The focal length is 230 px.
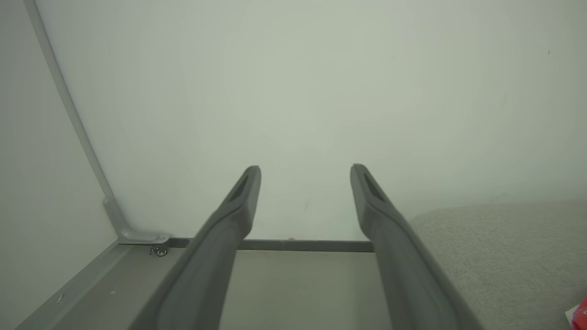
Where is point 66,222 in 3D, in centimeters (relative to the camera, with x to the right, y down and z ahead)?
(-75.0, 13.3, 71.4)

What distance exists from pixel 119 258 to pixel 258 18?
101.2 centimetres

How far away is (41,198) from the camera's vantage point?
648 millimetres

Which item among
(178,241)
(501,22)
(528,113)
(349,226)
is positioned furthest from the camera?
(178,241)

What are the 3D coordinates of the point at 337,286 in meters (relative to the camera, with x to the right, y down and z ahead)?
(0.132, 0.325, 0.710)

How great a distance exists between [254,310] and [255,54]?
2.341 ft

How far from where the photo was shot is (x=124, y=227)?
90.4cm

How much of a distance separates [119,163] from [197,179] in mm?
307

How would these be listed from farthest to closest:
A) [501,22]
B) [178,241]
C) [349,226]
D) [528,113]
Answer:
[178,241], [349,226], [528,113], [501,22]

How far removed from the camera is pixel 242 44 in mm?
579

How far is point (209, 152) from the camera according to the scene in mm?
736

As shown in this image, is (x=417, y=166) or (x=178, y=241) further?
(x=178, y=241)

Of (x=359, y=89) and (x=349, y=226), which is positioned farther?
(x=349, y=226)

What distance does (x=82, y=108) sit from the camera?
0.748 m

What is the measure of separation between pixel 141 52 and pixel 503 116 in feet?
3.197

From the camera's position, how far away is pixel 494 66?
0.492 m

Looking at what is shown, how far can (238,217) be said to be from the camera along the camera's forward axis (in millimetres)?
86

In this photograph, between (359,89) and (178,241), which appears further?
(178,241)

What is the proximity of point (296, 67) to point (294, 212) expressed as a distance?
44.8cm

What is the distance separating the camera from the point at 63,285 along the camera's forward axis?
0.683m

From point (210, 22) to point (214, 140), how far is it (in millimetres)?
314

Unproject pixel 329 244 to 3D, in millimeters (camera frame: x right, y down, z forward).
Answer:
(125, 225, 826)

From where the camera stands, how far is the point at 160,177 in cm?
81.2
